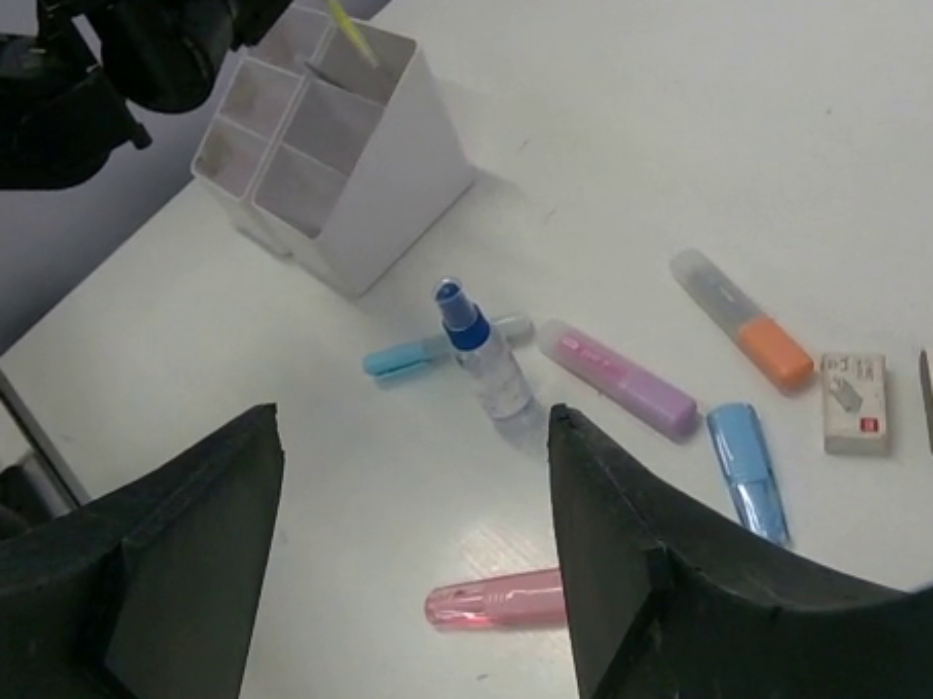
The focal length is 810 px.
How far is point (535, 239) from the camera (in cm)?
59.4
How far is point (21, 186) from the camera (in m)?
0.39
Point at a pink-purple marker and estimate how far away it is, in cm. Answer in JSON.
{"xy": [617, 381], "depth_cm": 48.3}
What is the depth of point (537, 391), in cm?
51.8
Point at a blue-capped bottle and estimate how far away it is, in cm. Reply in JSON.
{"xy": [488, 364], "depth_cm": 44.6}
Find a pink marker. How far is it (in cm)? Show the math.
Location: (498, 601)
Opposite edges: (492, 578), (496, 629)
Size in pixels = √((496 - 492)² + (629 - 578)²) = 51 px
Actual size ≈ 2.7 cm
Depth = focal length · actual size / size in pixels = 810 · 2.7 / 51 = 42.9 cm
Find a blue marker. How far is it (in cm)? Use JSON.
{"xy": [749, 471], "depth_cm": 42.6}
